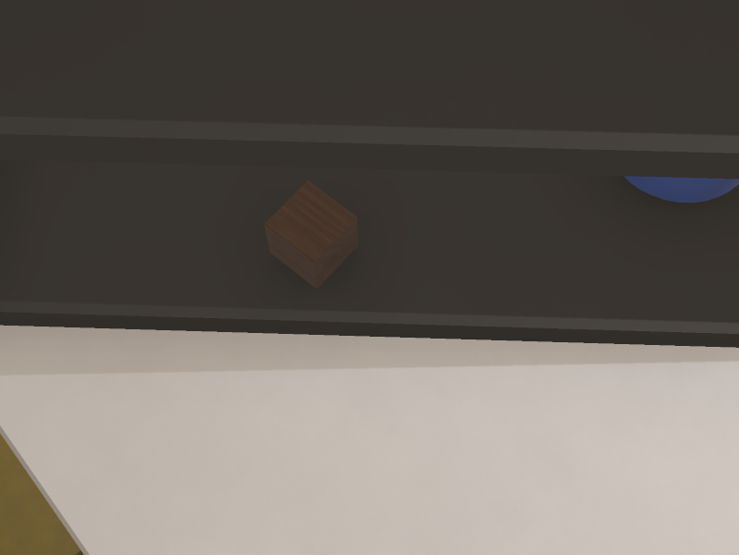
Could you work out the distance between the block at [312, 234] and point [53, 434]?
14.4 cm
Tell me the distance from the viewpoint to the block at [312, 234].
46.9 cm
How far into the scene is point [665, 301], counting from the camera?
48.6 cm
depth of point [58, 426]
48.0 cm
